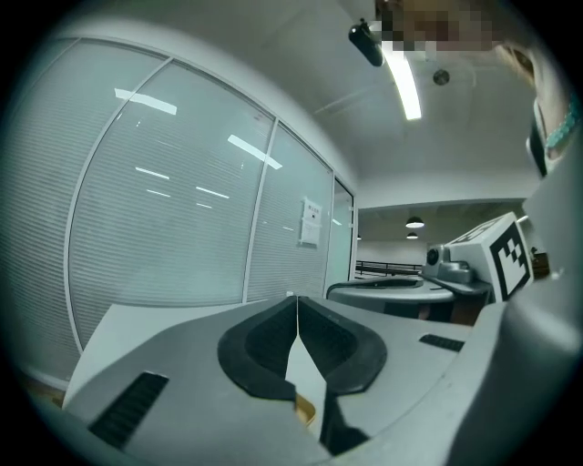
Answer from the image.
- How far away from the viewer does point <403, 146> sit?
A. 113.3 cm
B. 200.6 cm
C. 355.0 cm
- B
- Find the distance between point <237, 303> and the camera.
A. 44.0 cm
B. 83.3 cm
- B
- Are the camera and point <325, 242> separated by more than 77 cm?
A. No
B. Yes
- B
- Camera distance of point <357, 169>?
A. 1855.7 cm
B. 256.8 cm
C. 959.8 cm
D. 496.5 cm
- B
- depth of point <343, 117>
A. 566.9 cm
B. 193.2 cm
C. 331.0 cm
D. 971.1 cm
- B
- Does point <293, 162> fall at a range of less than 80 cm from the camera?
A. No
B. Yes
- A
